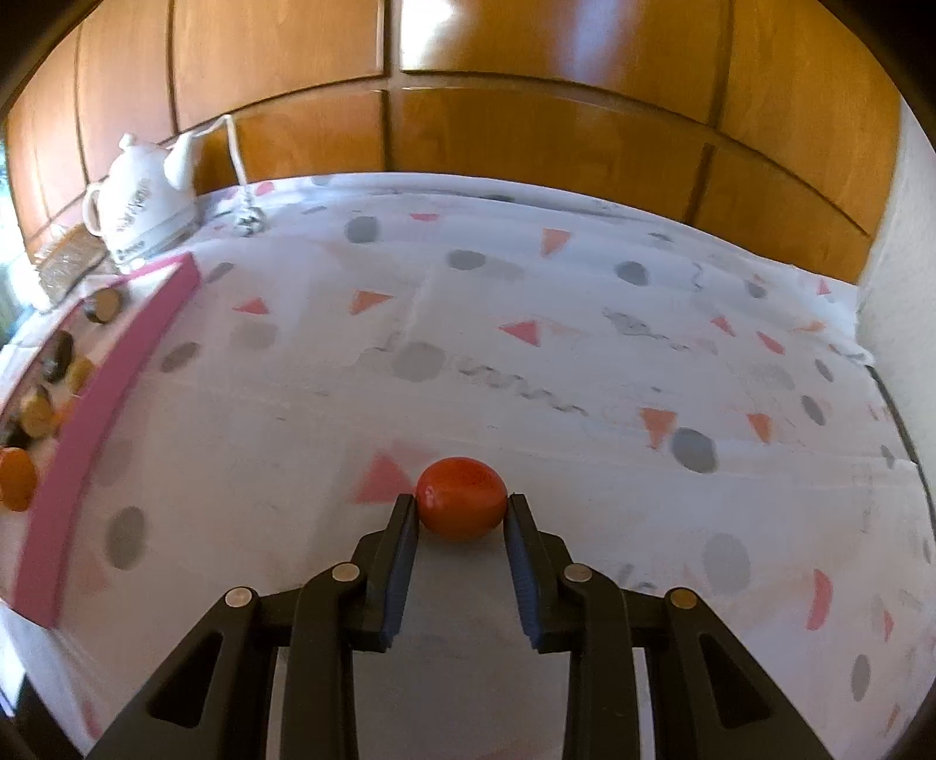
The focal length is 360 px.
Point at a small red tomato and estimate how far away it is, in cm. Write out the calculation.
Position in the image: (460, 494)
Endpoints: (416, 499), (506, 499)
Size in the image = 506 − 416 = 90 px
Real size ≈ 2.9 cm
Depth = focal length × real size ÷ size in the image = 360 × 2.9 ÷ 90 = 11.6 cm
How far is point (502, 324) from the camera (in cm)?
21.4
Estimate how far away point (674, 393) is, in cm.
18.3
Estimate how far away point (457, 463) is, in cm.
11.9
